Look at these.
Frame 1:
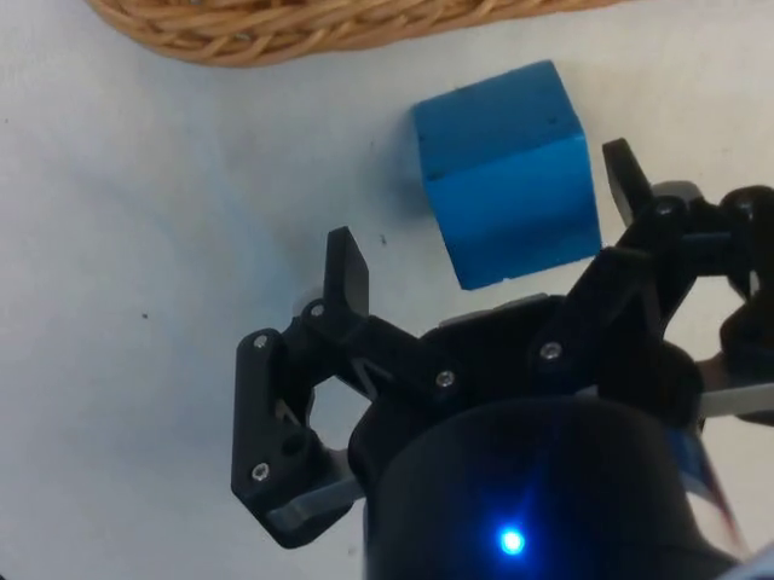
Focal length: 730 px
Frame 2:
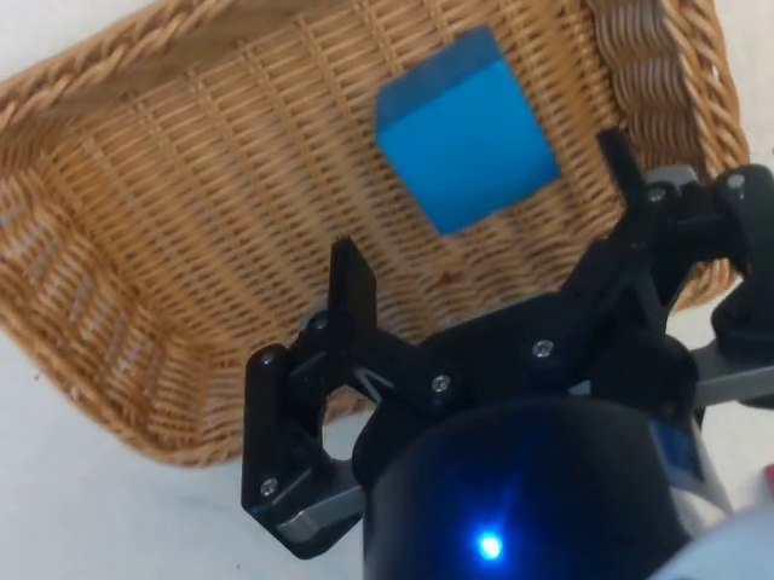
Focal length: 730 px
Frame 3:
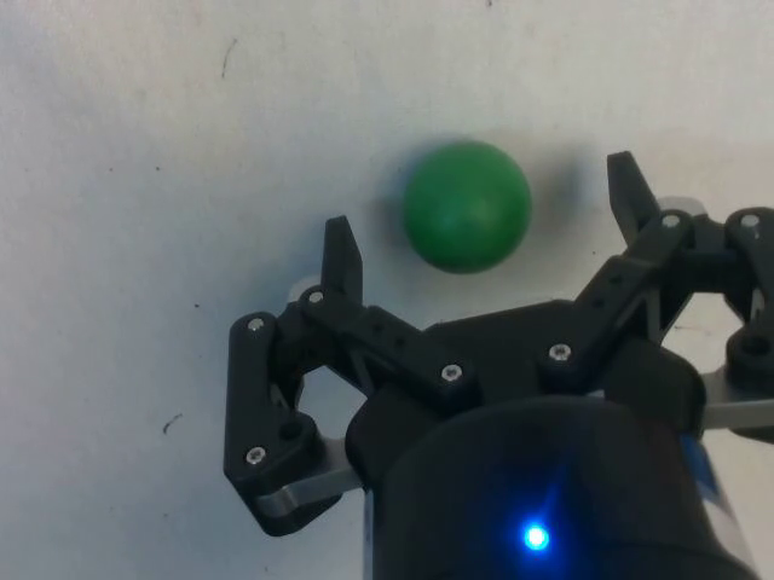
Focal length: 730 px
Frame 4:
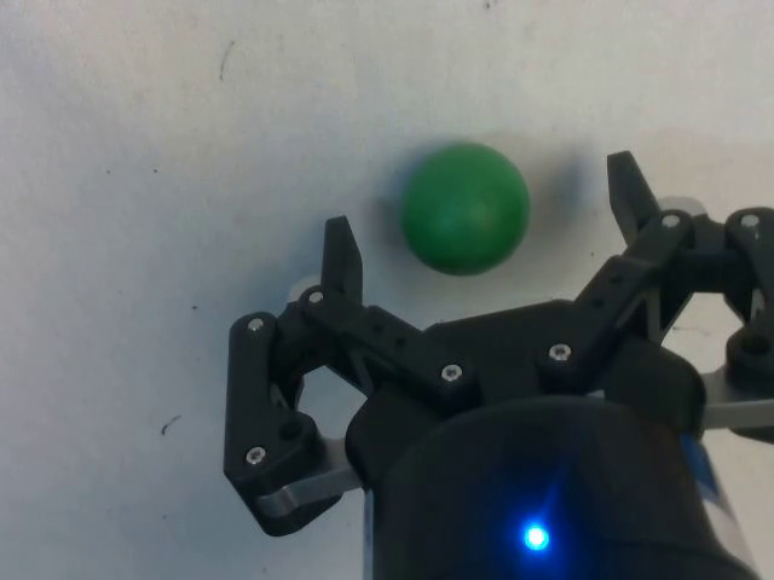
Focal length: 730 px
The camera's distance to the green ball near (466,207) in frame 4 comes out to 9 inches.
